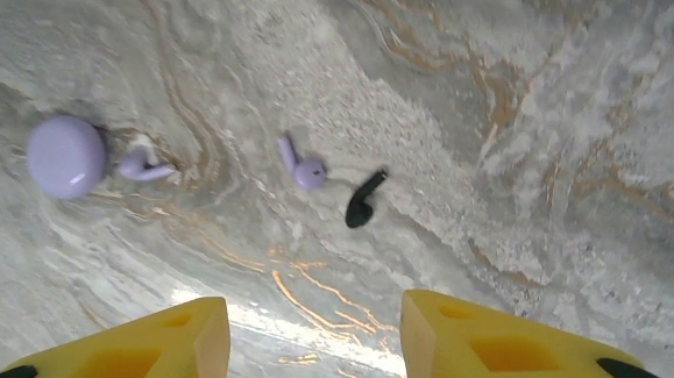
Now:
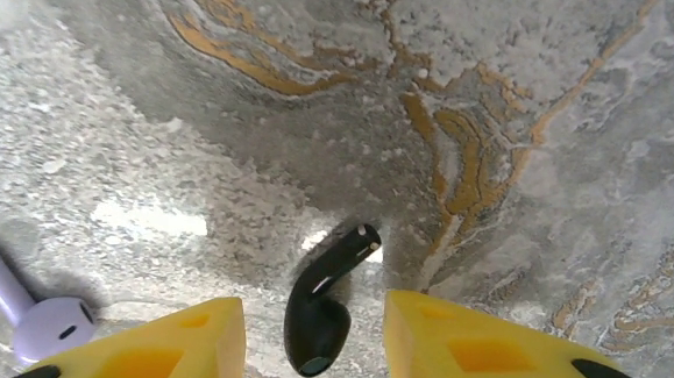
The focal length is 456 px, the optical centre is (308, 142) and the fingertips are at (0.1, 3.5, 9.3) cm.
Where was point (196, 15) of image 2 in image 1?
[396, 40]
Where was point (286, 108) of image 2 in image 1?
[426, 75]
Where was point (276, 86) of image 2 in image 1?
[423, 67]
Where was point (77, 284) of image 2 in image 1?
[319, 157]
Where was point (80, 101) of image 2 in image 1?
[343, 71]
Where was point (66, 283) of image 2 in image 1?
[314, 157]
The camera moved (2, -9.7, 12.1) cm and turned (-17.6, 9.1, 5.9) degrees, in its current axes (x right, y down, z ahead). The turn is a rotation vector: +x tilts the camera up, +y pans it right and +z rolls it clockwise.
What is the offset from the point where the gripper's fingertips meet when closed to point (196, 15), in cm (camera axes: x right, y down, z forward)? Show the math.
In image 1: (396, 40)
Lens distortion: small
Without the rotation = (396, 40) rotated by (17.6, -9.1, -5.9) degrees = (309, -126)
Parallax in y = -126 - 15 = -141 px
Pixels from centre = -126 - 142 = -268 px
Depth = (focal length * move down - pixels from centre * move ahead) / parallax = (456 * (-9.7) - (-268) * 12.1) / (-141) = (-4423.2 - (-3242.8)) / (-141) = -1180.4 / (-141) = 8.4 cm
Right of the camera = (x - centre x) * depth / focal length = (196 - 308) * 8.4 / 456 = -2.1 cm
Down from the camera = (y - centre y) * depth / focal length = (15 - 142) * 8.4 / 456 = -2.3 cm
From the fingertips = (right, down, depth) - fingertips = (-2.1, -2.3, 8.4) - (0.1, 3.5, 9.3) = (-2.2, -5.8, -0.9) cm
Between the fingers? no
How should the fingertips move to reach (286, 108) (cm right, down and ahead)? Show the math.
In image 1: (426, 75)
Lens distortion: small
Without the rotation = (426, 75) rotated by (17.6, -9.1, -5.9) degrees = (343, -85)
Parallax in y = -85 - 108 = -193 px
Pixels from centre = -85 - 142 = -227 px
Depth = (focal length * move down - pixels from centre * move ahead) / parallax = (456 * (-9.7) - (-227) * 12.1) / (-193) = (-4423.2 - (-2746.7)) / (-193) = -1676.5 / (-193) = 8.7 cm
Right of the camera = (x - centre x) * depth / focal length = (286 - 308) * 8.7 / 456 = -0.4 cm
Down from the camera = (y - centre y) * depth / focal length = (108 - 142) * 8.7 / 456 = -0.6 cm
From the fingertips = (right, down, depth) - fingertips = (-0.4, -0.6, 8.7) - (0.1, 3.5, 9.3) = (-0.5, -4.1, -0.6) cm
Between the fingers? no
